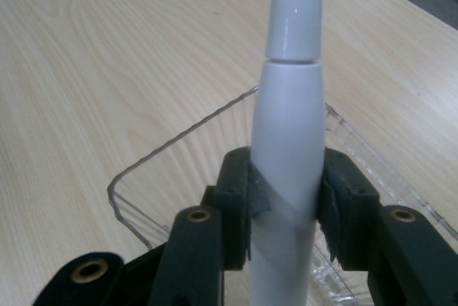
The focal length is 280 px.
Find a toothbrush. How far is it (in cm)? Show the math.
Position in the image: (287, 145)
Opposite edges: (250, 151), (324, 151)
Span in pixels = 324 − 250 = 74 px
True span ≈ 2.4 cm
Distance from the camera = focal length × true span ÷ span in pixels = 280 × 2.4 ÷ 74 = 9.1 cm
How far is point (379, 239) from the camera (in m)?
0.069
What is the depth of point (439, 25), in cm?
33.2
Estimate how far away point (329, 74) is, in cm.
28.8
